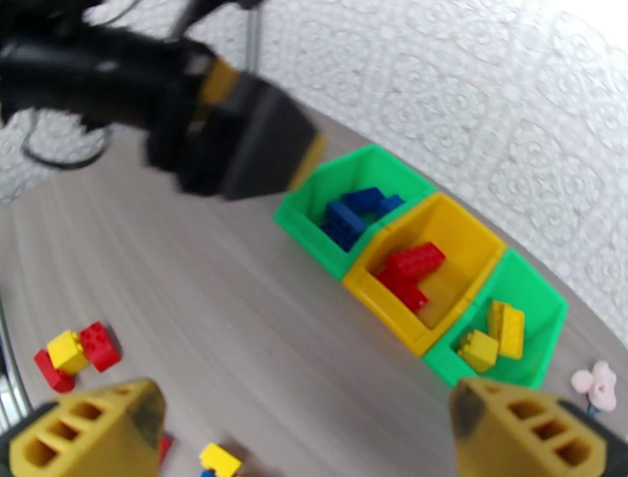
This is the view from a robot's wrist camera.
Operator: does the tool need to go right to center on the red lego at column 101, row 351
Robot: no
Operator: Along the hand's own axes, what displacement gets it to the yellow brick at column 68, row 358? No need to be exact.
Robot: left 25 cm; down 14 cm; forward 11 cm
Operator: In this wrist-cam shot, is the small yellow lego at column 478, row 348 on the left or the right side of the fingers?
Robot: right
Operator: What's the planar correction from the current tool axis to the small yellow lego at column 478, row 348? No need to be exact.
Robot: right 18 cm; down 16 cm
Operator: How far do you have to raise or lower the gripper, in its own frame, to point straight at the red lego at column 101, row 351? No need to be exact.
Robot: down 14 cm
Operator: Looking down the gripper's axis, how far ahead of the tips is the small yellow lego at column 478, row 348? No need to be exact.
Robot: 16 cm
